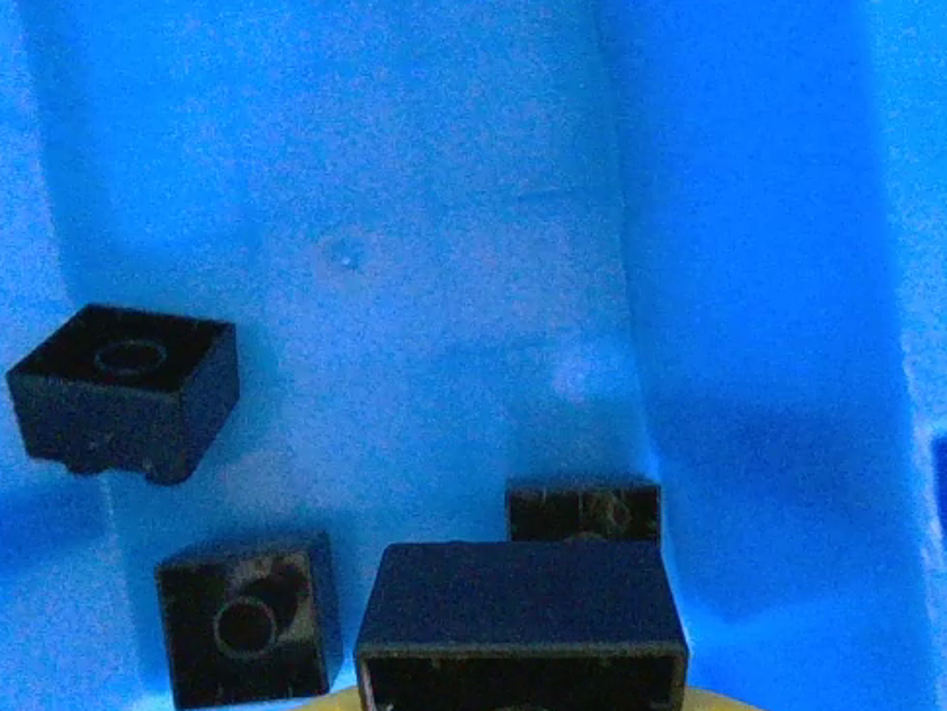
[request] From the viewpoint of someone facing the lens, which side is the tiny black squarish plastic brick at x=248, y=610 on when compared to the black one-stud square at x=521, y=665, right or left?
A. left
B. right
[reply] B
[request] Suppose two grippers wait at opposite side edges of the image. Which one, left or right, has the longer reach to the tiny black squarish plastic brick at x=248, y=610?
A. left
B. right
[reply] B
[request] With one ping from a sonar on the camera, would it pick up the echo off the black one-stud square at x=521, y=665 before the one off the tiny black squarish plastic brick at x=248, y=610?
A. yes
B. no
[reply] A
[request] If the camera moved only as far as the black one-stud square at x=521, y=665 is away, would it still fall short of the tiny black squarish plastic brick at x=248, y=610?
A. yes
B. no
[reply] A
